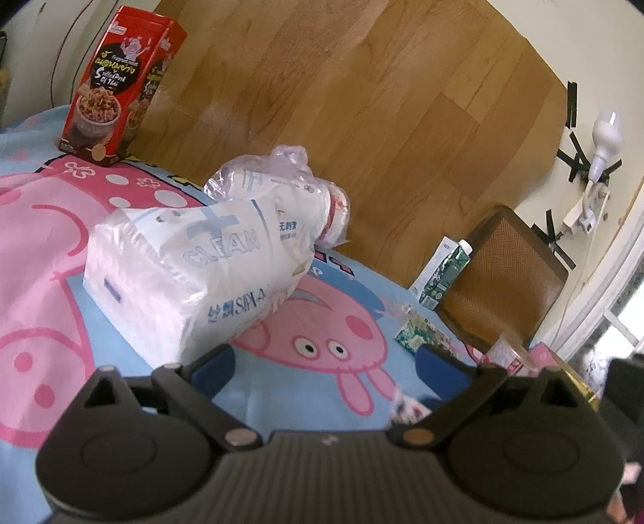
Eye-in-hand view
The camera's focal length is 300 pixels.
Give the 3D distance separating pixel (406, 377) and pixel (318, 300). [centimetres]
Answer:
11.0cm
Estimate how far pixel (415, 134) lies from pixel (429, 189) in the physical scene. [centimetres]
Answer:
9.8cm
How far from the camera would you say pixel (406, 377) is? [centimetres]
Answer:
25.4cm
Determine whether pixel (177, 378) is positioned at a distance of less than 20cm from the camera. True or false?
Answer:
true
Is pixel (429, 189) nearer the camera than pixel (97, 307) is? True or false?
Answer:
false
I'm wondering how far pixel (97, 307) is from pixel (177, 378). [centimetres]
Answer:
9.7cm
